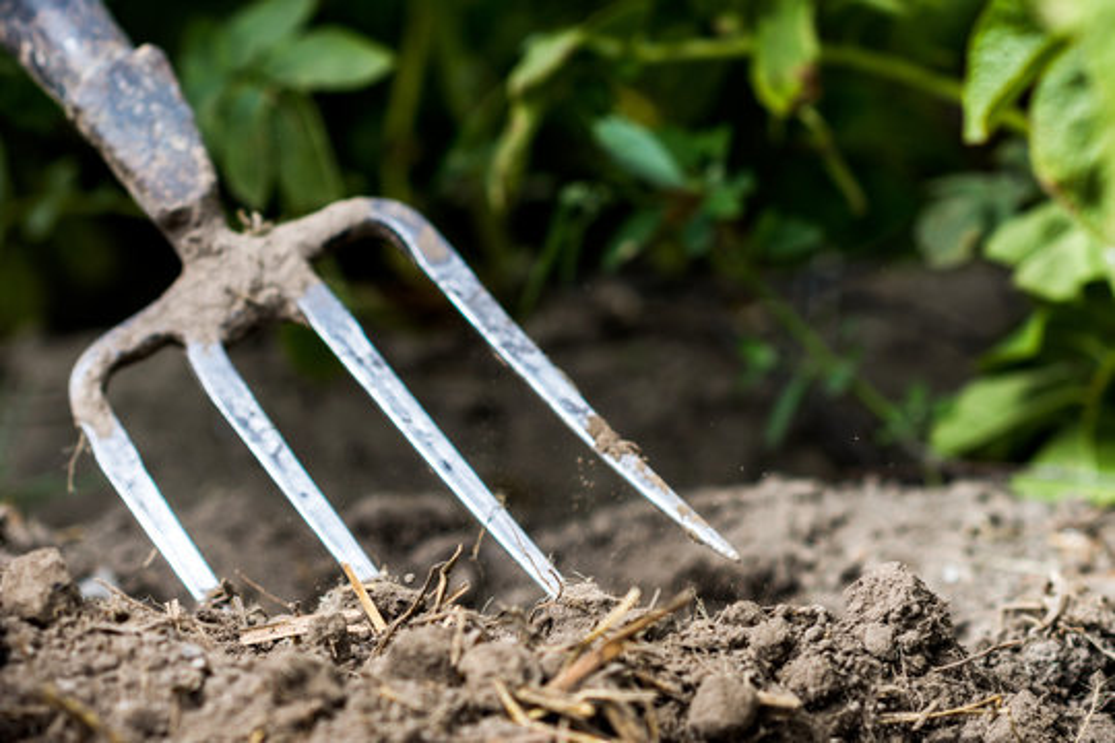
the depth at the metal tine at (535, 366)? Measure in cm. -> roughly 74.2 cm
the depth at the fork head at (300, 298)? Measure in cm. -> roughly 78.0 cm
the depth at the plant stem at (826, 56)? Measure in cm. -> roughly 100.8 cm
